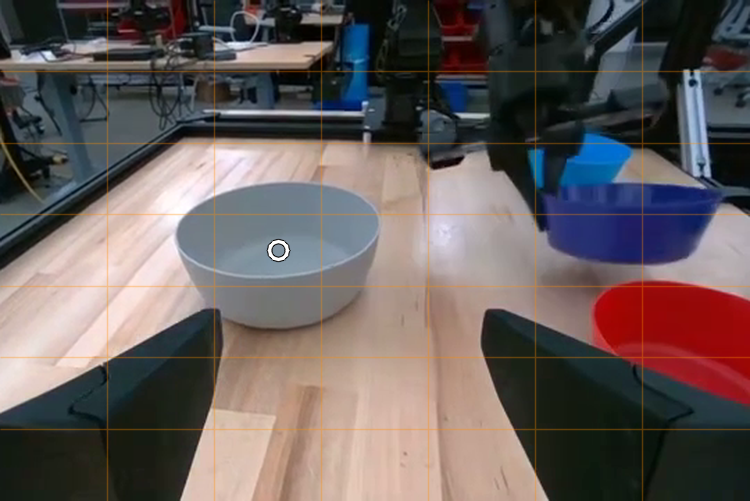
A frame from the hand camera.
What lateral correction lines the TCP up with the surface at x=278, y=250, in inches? 1.8 inches to the left
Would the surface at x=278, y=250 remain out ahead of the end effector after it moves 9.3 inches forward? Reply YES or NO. YES
